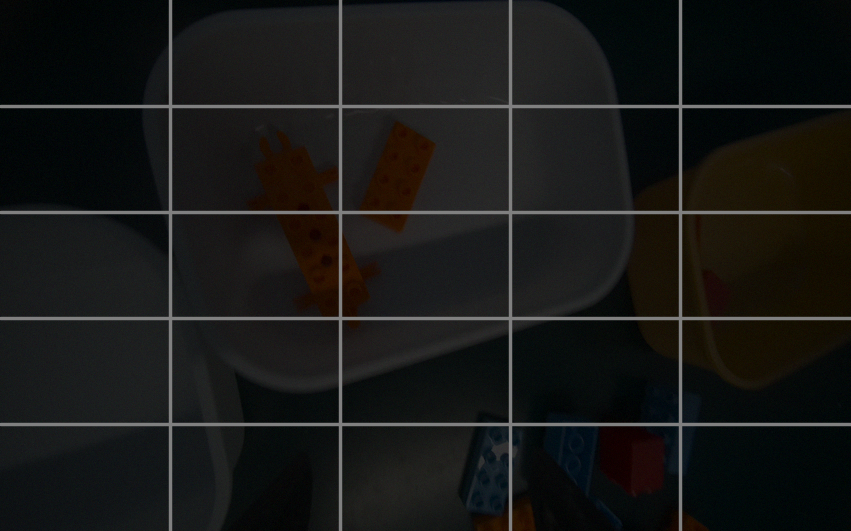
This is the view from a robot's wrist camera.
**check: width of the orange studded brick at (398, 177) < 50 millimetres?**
Yes.

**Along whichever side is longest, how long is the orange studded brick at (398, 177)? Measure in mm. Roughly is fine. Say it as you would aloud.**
Sixty-three millimetres.

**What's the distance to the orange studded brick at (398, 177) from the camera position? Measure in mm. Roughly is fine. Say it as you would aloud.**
One hundred ninety-seven millimetres.

